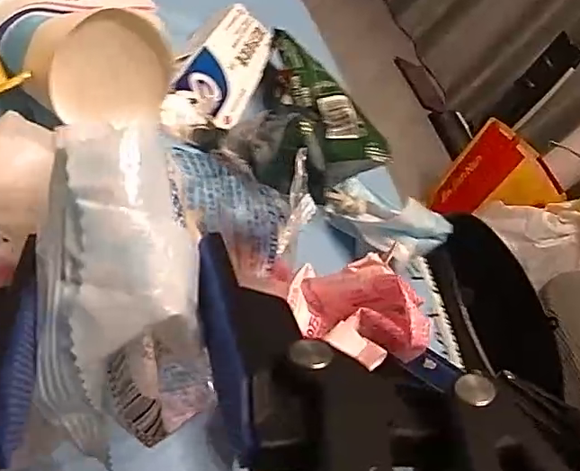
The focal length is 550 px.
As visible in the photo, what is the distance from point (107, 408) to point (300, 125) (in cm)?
17.6

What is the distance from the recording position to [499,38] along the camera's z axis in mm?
2218

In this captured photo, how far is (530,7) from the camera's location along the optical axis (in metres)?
2.103

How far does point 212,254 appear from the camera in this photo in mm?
111

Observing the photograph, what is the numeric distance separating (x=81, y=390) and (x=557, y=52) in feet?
6.677

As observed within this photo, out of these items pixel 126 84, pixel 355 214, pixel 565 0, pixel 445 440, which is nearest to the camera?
pixel 445 440

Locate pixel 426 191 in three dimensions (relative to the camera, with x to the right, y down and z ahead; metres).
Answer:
(0.426, -0.116, 1.679)

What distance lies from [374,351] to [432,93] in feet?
7.303

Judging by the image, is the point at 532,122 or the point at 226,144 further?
the point at 532,122

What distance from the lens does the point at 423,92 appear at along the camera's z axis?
215.3 centimetres

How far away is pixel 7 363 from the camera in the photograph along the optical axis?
0.073m

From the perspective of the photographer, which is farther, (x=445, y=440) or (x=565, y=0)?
(x=565, y=0)

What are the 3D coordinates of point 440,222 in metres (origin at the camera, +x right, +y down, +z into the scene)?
(0.099, -0.005, 0.354)

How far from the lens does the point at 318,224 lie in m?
0.343

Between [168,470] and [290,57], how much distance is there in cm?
25.6

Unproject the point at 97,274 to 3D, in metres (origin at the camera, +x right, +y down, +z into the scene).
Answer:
(-0.035, 0.008, 0.099)

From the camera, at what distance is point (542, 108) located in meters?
2.036

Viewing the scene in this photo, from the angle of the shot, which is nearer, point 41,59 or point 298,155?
point 41,59

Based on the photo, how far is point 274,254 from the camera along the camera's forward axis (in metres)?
0.187

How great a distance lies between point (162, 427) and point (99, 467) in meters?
0.084

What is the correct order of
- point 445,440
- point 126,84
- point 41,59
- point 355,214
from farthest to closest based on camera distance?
point 355,214, point 126,84, point 41,59, point 445,440

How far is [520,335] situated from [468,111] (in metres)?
1.978

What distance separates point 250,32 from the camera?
0.359 m
